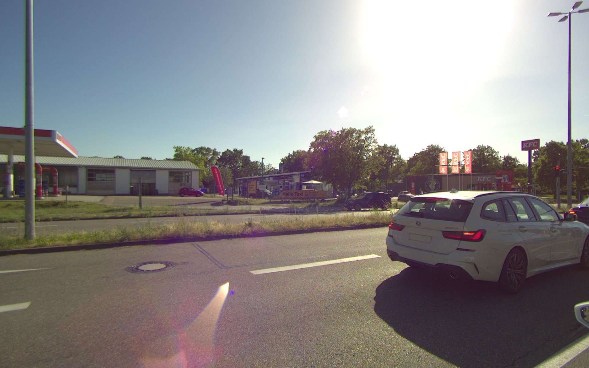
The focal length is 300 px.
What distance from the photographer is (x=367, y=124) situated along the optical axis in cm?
3396

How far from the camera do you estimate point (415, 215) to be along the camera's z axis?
4.68 meters

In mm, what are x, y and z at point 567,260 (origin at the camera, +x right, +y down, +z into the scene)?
(4868, 1278, 5424)

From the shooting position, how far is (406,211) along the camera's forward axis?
492 cm

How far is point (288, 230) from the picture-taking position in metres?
9.79

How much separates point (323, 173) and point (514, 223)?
28840 millimetres

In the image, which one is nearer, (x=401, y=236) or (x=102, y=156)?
(x=401, y=236)

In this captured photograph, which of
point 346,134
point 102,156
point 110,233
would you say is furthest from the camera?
point 102,156

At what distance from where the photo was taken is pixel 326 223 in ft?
35.5

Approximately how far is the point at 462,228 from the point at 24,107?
9.25 metres

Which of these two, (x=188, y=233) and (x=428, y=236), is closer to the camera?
(x=428, y=236)

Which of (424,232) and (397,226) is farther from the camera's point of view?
(397,226)

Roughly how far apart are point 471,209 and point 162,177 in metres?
55.1

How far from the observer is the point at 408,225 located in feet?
15.7

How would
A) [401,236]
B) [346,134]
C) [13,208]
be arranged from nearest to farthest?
1. [401,236]
2. [13,208]
3. [346,134]

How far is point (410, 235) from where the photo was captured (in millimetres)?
4769

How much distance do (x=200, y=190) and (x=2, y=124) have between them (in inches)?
1067

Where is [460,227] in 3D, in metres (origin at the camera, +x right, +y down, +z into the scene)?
(2.27, 0.54, 4.17)

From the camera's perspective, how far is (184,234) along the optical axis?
327 inches

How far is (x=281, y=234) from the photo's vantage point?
30.6ft

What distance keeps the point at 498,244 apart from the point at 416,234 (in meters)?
1.07

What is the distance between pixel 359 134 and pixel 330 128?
355 centimetres

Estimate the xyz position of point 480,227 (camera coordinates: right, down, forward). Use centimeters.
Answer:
(260, 56, 426)
